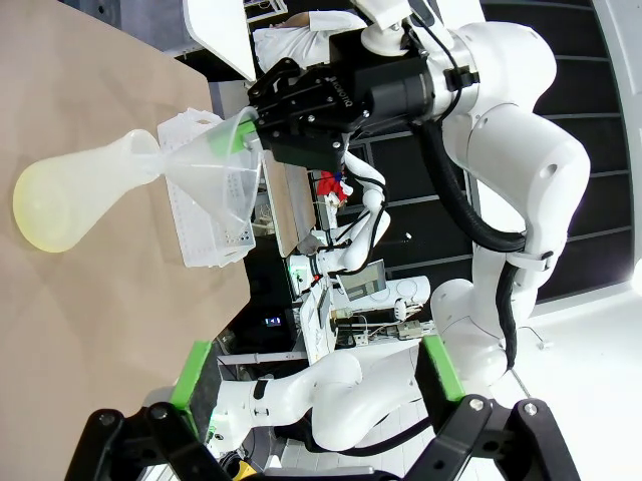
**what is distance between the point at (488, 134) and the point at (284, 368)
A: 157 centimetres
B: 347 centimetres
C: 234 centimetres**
C

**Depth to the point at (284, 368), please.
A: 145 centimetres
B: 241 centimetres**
B

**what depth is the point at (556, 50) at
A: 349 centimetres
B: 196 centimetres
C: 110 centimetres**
A

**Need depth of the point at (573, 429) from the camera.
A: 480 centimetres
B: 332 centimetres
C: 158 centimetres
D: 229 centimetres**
D

